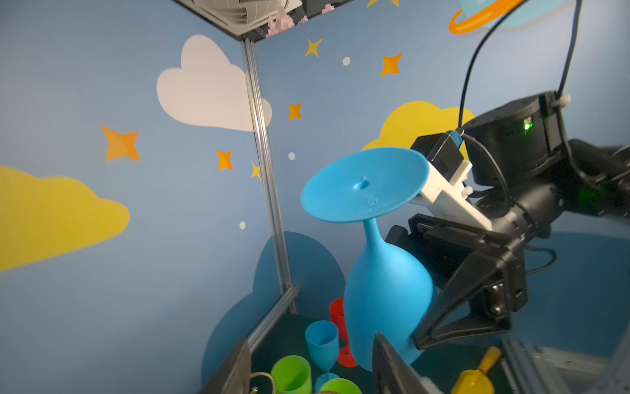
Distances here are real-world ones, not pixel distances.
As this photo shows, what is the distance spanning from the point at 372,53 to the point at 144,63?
53.9 cm

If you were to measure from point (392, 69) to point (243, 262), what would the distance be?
675mm

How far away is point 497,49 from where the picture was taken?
505 millimetres

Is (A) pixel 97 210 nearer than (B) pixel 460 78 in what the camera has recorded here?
Yes

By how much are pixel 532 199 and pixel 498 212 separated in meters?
0.033

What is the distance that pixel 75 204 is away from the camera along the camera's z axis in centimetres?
35.1

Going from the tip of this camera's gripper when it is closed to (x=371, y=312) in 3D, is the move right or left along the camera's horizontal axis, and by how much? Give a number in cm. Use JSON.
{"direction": "right", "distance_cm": 4.7}

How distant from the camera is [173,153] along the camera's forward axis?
49.6 centimetres

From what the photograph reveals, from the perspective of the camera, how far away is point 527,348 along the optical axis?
62.1 centimetres

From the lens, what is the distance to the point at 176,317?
503mm

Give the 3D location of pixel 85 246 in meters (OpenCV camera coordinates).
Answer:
(-0.368, 0.040, 0.362)

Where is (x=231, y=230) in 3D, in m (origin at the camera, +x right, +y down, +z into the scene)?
(-0.235, 0.032, 0.660)

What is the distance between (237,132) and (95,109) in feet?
1.127

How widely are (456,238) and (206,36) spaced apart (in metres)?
0.718

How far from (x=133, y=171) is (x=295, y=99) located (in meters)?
0.491

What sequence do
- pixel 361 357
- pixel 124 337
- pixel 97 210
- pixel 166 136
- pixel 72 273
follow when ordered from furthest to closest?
1. pixel 166 136
2. pixel 124 337
3. pixel 97 210
4. pixel 72 273
5. pixel 361 357

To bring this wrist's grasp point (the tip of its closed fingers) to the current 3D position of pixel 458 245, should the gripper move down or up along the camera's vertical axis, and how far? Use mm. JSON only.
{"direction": "up", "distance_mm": 30}

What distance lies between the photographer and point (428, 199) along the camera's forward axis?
17.4 centimetres

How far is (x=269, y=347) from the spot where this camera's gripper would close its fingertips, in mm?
755

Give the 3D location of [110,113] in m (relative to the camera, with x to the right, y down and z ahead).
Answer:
(-0.353, -0.175, 0.392)

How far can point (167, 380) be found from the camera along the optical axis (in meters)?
0.487

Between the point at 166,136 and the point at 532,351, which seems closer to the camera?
the point at 166,136

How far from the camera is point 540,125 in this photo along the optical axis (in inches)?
7.68

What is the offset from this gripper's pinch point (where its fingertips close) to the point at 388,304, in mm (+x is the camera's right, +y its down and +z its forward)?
(58, 8, 68)

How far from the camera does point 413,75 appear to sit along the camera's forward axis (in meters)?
0.576

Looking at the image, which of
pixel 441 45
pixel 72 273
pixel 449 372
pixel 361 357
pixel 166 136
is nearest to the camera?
pixel 361 357

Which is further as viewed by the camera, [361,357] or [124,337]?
[124,337]
